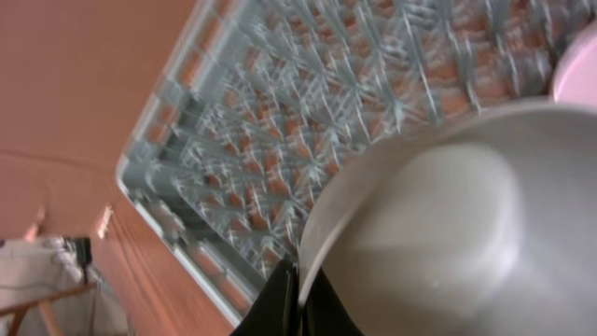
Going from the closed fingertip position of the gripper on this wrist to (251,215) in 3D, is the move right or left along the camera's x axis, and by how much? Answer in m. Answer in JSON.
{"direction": "left", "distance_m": 0.064}

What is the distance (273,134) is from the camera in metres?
0.414

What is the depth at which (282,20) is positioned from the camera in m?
0.438

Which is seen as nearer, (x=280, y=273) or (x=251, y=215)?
(x=280, y=273)

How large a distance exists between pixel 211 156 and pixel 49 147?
9.37 inches

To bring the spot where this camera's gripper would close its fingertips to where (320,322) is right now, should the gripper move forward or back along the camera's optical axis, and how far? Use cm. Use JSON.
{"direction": "back", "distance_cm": 3.6}

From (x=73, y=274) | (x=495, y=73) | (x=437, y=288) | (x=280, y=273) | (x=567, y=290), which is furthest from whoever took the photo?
(x=73, y=274)

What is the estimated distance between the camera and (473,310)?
136 millimetres

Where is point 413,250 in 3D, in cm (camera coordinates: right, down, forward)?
(5.4, 3.8, 14.3)

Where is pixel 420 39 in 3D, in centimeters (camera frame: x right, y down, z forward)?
(13.8, -14.9, 34.5)

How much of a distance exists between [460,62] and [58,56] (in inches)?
19.82

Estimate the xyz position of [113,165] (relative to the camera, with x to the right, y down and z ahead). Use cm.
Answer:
(-32.7, -0.7, 52.8)

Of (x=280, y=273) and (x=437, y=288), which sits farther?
(x=437, y=288)

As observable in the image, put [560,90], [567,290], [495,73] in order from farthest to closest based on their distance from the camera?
1. [495,73]
2. [560,90]
3. [567,290]

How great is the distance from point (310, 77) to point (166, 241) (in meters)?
0.277

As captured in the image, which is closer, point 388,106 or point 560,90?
point 560,90

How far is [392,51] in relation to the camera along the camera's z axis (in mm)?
357

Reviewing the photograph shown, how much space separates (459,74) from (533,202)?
0.231m

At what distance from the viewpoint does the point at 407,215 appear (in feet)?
0.461

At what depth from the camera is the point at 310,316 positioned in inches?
2.46

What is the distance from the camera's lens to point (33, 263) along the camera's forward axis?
1704mm

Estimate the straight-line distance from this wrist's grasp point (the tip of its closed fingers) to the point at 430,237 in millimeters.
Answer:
80

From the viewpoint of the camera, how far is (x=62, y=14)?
385 millimetres

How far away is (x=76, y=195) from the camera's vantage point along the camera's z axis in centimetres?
50.5

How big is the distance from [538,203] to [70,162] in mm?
579

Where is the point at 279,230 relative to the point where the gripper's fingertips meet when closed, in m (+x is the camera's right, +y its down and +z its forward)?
(-0.025, 0.043, 0.290)

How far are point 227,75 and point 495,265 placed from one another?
16.36 inches
